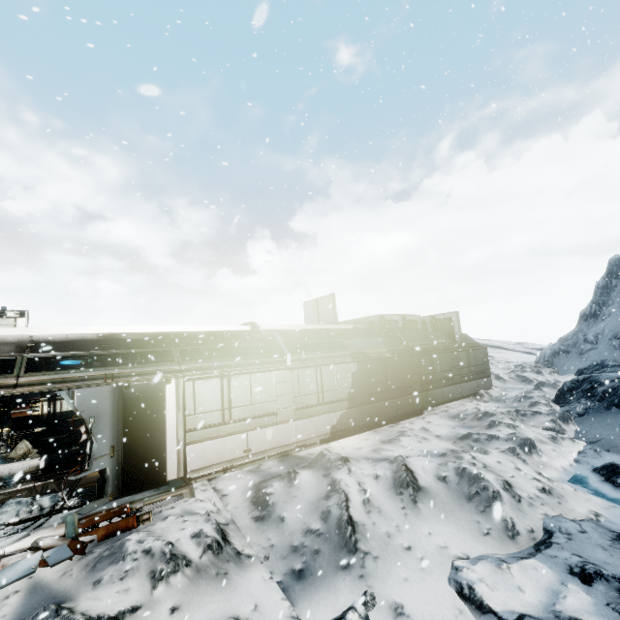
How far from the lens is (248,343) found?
1238cm

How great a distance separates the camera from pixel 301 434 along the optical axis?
1078cm

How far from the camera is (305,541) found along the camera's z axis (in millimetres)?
6242

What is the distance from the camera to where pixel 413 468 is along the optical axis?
8.44 meters

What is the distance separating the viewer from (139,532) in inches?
226

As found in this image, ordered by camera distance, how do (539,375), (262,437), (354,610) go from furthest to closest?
(539,375) → (262,437) → (354,610)

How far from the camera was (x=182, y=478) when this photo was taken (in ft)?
27.9

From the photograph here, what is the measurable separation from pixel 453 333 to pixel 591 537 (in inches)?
522

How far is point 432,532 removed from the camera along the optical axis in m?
6.55

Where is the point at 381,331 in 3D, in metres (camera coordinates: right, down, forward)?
(3.90, 1.19, 16.98)

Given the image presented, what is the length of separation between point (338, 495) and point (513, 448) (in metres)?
6.50

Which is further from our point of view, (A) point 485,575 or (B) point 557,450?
(B) point 557,450

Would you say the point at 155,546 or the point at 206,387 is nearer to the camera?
the point at 155,546

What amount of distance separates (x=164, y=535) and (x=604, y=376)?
21.1m

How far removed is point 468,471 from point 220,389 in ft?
23.6

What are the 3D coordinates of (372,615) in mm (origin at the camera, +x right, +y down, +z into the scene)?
(988, 4833, 4902)

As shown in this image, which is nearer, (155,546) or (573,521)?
(155,546)

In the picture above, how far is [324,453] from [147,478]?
4.71 meters

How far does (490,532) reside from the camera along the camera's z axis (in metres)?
6.59

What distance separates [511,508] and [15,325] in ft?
53.5

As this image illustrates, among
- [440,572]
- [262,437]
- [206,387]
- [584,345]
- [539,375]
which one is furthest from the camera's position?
[584,345]

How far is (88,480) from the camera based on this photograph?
10.2m

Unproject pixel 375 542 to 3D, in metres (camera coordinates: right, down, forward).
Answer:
(1.30, 4.61, 6.16)
